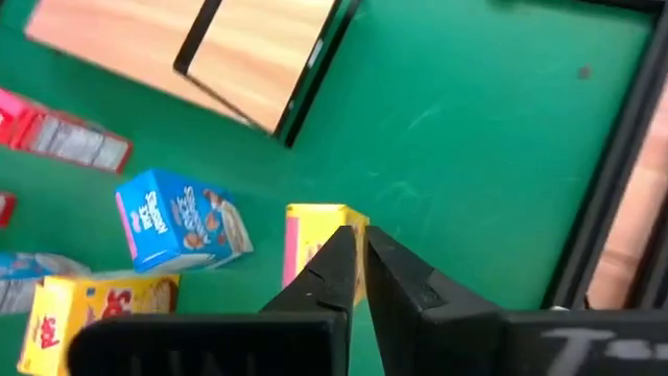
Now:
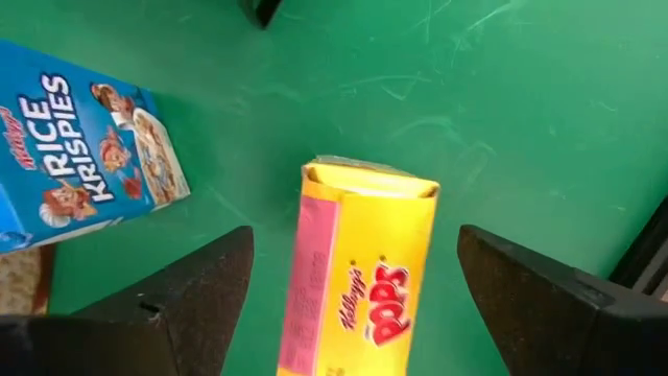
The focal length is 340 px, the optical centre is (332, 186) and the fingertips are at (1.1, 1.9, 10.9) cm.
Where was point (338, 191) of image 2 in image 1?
[299, 212]
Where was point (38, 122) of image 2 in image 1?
[182, 206]
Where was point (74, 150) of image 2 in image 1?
[195, 219]
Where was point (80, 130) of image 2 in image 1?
[198, 210]
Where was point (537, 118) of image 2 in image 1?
[464, 174]
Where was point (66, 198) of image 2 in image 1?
[192, 239]
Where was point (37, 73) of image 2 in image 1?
[182, 185]
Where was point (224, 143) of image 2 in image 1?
[273, 217]
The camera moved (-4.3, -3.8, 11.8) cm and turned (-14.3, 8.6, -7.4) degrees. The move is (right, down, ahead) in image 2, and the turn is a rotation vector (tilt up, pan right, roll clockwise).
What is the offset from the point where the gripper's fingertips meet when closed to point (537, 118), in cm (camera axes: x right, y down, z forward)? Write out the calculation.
Match in image 1: (464, 174)
Lens distortion: small
Corrected for the turn = (464, 174) rotated by (14.3, -8.6, 7.4) degrees = (417, 103)
Disparity in x = 417 - 537 = -120 px
Pixels from centre = 417 - 332 = 85 px
Depth = (focal length * move right - pixels from centre * move ahead) / disparity = (340 * (-4.3) - 85 * 11.8) / (-120) = (-1462 - 1003) / (-120) = -2465 / (-120) = 20.5 cm
Right of the camera = (x - centre x) * depth / focal length = (537 - 332) * 20.5 / 340 = 12.4 cm
Down from the camera = (y - centre y) * depth / focal length = (118 - 186) * 20.5 / 340 = -4.1 cm
From the fingertips = (right, down, depth) - fingertips = (12.4, -4.1, 20.5) - (1.1, 1.9, 10.9) = (11.3, -6.0, 9.6) cm
Between the fingers? no
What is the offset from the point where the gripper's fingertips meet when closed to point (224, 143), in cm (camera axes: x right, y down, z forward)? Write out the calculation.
Match in image 1: (273, 217)
Lens distortion: small
Corrected for the turn = (273, 217) rotated by (14.3, -8.6, 7.4) degrees = (219, 119)
Disparity in y = 119 - 143 = -24 px
Pixels from centre = 119 - 186 = -67 px
Depth = (focal length * move down - pixels from centre * move ahead) / disparity = (340 * (-3.8) - (-67) * 11.8) / (-24) = (-1292 - (-790.6)) / (-24) = -501.4 / (-24) = 20.9 cm
Right of the camera = (x - centre x) * depth / focal length = (224 - 332) * 20.9 / 340 = -6.6 cm
Down from the camera = (y - centre y) * depth / focal length = (143 - 186) * 20.9 / 340 = -2.6 cm
From the fingertips = (right, down, depth) - fingertips = (-6.6, -2.6, 20.9) - (1.1, 1.9, 10.9) = (-7.7, -4.5, 10.0) cm
Between the fingers? no
